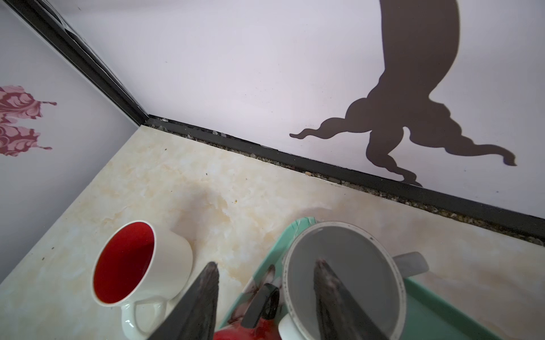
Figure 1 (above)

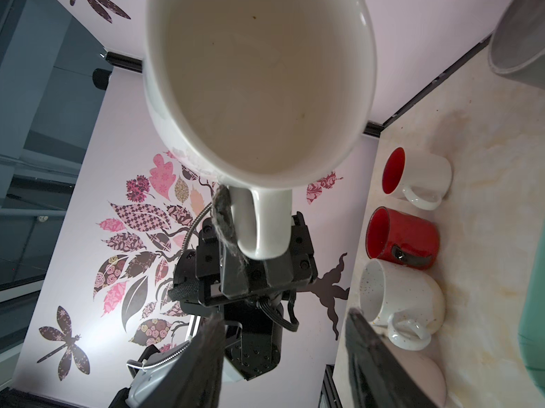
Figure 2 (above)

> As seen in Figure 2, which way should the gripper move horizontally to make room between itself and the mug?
Left
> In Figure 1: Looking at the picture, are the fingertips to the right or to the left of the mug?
Right
